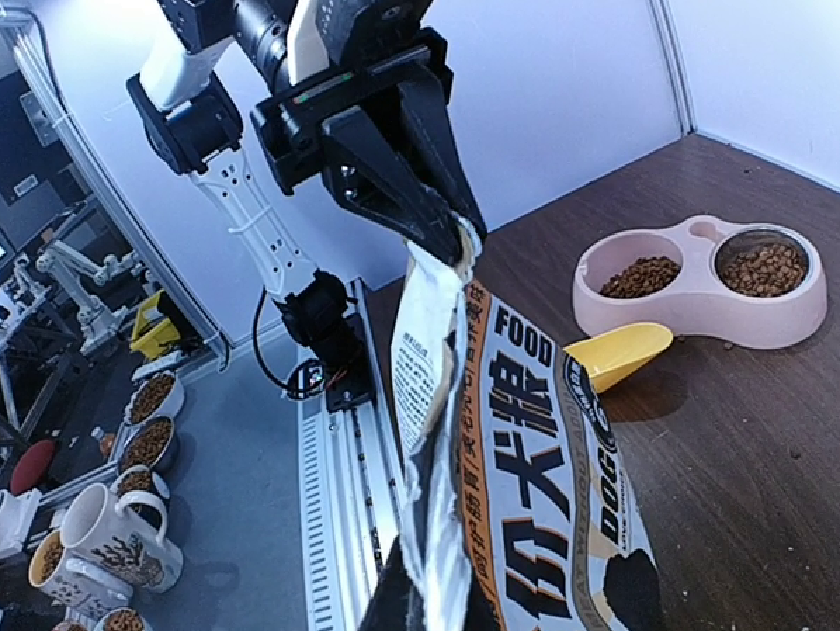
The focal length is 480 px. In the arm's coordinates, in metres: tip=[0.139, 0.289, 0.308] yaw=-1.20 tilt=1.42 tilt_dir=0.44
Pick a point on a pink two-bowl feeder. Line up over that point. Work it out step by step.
Pink two-bowl feeder: pixel (697, 307)
Going straight down, the gripper lands: below the image
Error right in the image ≈ 0.201 m
Error up in the image ≈ 0.312 m
Image right, in the arm's axes = (cos(yaw), sin(yaw)) = (cos(-1.20), sin(-1.20)) = (0.362, -0.932)
Image up, in the arm's axes = (-sin(yaw), cos(yaw)) = (0.932, 0.362)
Move = error right × image right + error up × image up = 0.201 × (0.362, -0.932) + 0.312 × (0.932, 0.362) = (0.364, -0.074) m
Goal = tip + move = (0.139, 0.289) + (0.364, -0.074) = (0.503, 0.215) m
Length of the move = √(0.364² + (-0.074)²) = 0.371 m
Already lined up (within 0.02 m)? 0.371 ≥ 0.02, so no
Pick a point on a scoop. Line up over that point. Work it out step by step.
Scoop: pixel (608, 356)
Going straight down, the gripper lands: below the image
Error right in the image ≈ 0.091 m
Error up in the image ≈ 0.287 m
Image right, in the arm's axes = (cos(yaw), sin(yaw)) = (cos(-1.20), sin(-1.20)) = (0.362, -0.932)
Image up, in the arm's axes = (-sin(yaw), cos(yaw)) = (0.932, 0.362)
Move = error right × image right + error up × image up = 0.091 × (0.362, -0.932) + 0.287 × (0.932, 0.362) = (0.300, 0.019) m
Goal = tip + move = (0.139, 0.289) + (0.300, 0.019) = (0.439, 0.308) m
Length of the move = √(0.300² + 0.019²) = 0.301 m
Already lined up (within 0.02 m)? 0.301 ≥ 0.02, so no
